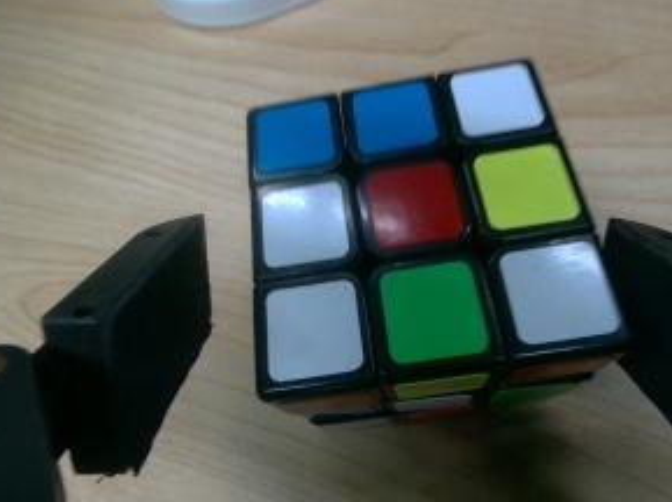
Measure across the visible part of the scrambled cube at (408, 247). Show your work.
Actual size ≈ 4.7 cm
Edge pixels: (254, 274), (589, 216)
Size in pixels = √((589 - 254)² + (274 - 216)²) = 340 px
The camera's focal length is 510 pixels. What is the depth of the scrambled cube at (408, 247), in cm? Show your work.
Distance from the camera = focal length × actual size / size in pixels = 510 × 4.7 / 340 = 7.0 cm
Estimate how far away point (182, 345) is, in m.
0.084
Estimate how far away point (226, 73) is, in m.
0.182
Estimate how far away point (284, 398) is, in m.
0.064
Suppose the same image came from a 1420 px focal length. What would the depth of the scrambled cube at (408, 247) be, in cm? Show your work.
Distance from the camera = focal length × actual size / size in pixels = 1420 × 4.7 / 340 = 19.6 cm
